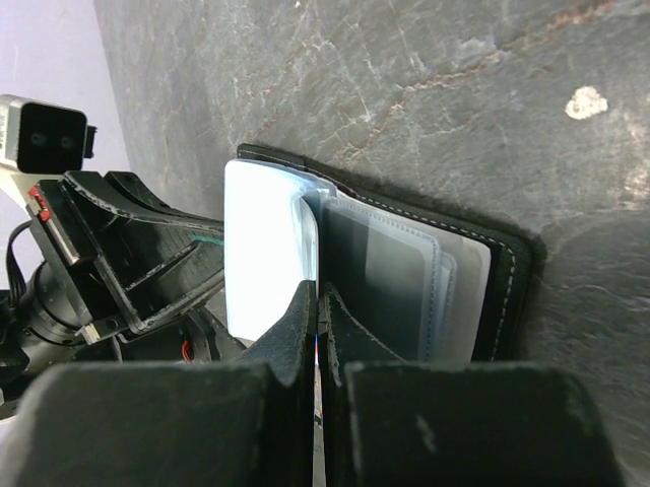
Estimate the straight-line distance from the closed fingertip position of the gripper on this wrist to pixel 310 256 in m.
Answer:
0.029

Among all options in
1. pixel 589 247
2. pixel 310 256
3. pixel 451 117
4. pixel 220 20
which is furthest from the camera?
pixel 220 20

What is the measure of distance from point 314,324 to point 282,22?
12.5cm

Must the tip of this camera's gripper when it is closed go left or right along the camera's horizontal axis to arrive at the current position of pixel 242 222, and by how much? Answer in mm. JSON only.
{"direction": "left", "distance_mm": 38}

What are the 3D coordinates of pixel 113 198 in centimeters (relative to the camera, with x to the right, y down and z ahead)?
(-12.0, -2.7, 22.5)

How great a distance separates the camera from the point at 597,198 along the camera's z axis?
79 mm

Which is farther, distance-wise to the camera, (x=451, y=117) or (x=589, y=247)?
(x=451, y=117)

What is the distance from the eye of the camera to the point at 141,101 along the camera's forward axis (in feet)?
1.386

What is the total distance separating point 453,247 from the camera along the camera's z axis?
4.36 inches

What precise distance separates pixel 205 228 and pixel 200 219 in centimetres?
1.1

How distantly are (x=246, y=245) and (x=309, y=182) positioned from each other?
5.4 centimetres

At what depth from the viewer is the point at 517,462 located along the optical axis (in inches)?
1.16

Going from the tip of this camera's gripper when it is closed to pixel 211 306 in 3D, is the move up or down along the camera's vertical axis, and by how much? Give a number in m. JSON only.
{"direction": "down", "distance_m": 0.038}

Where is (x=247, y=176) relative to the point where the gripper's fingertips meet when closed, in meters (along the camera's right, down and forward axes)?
(-0.034, -0.050, 0.038)

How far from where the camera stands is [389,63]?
117 millimetres

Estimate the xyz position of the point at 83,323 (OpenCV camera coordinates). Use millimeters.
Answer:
(-130, 42, 214)

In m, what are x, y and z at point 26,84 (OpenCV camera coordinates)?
(-0.424, -0.229, 0.563)

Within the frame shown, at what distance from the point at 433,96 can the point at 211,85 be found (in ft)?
0.575

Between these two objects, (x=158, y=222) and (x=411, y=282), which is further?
(x=158, y=222)

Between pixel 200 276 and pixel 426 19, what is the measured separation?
0.166m

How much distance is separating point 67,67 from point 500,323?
0.701 m

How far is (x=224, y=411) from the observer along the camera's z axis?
3.2cm

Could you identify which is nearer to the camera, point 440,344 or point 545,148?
point 545,148

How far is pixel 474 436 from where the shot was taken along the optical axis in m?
0.031

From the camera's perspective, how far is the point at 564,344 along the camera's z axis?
0.300 feet

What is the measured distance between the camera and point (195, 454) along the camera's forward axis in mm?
30

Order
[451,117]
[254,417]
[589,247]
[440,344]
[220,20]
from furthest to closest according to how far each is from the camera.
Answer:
[220,20] > [440,344] > [451,117] > [589,247] > [254,417]
